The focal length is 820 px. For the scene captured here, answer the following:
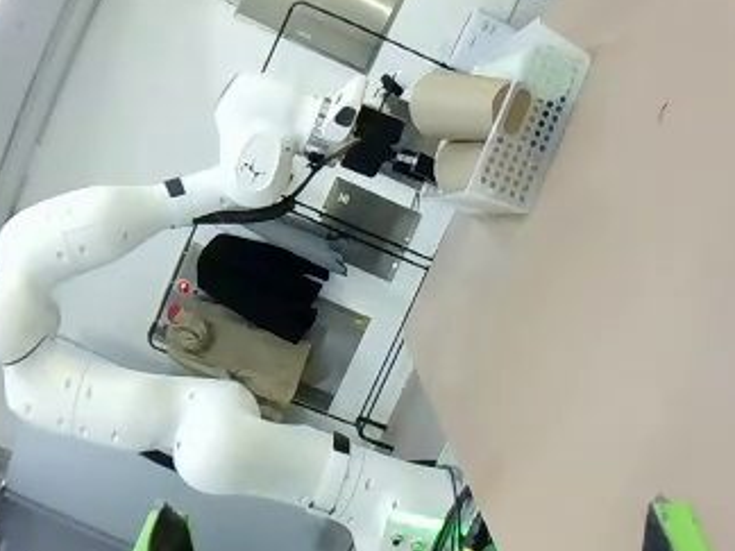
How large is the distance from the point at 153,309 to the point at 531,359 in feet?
12.675

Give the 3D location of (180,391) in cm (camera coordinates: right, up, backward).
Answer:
(-24.1, -14.9, -104.0)

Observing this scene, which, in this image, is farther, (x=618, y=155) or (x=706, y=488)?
(x=618, y=155)

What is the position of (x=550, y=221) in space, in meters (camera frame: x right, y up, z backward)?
(0.176, 0.053, -0.785)

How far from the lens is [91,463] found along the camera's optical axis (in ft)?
14.104

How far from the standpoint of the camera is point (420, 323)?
1121 millimetres

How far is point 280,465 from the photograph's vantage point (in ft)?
3.337

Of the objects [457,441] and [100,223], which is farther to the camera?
[100,223]

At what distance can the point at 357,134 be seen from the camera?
3.508ft

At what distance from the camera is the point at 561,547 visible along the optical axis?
0.498m

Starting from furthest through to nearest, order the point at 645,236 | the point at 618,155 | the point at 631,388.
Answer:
1. the point at 618,155
2. the point at 645,236
3. the point at 631,388

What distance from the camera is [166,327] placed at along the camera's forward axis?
13.587 feet

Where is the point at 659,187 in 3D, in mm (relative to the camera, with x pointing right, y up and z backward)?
(214, 65, -580)

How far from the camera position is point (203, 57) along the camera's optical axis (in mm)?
4078

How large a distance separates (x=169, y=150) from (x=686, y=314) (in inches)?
154.05

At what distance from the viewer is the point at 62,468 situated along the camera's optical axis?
14.062 ft

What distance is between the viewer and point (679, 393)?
445 mm

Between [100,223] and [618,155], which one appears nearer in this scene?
[618,155]

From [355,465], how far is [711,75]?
69.1 centimetres

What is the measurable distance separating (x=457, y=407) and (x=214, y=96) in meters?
3.553

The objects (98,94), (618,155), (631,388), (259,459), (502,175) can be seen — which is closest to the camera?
(631,388)

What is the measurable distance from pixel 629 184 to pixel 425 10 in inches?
146.83

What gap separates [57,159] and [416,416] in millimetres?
2255
